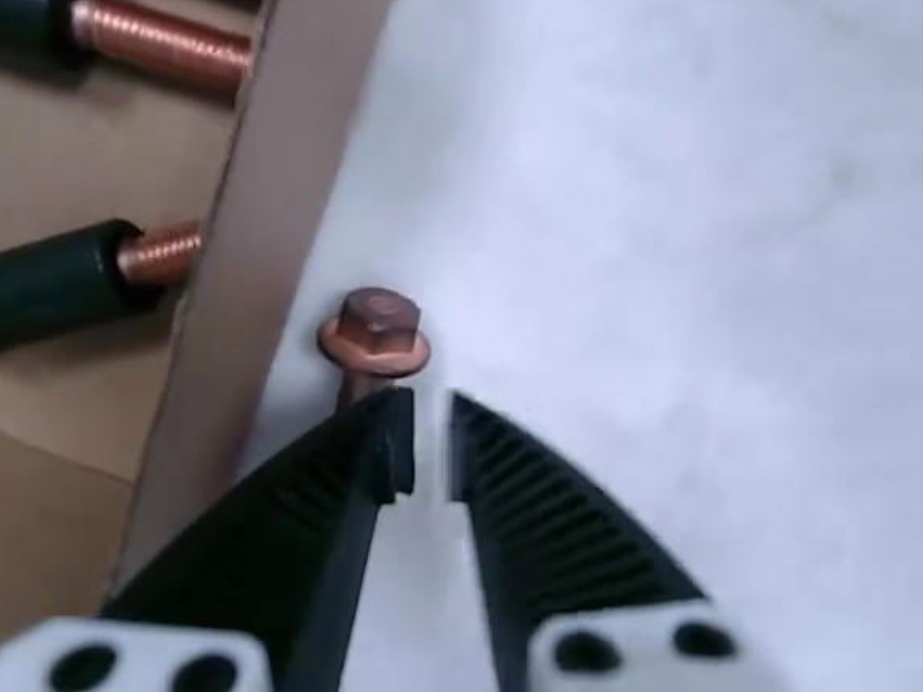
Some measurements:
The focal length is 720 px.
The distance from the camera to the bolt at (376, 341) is 12.8cm.
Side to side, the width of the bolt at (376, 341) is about 1.8cm.
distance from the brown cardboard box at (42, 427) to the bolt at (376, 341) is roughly 8.4cm
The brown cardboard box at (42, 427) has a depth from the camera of 15.8cm.
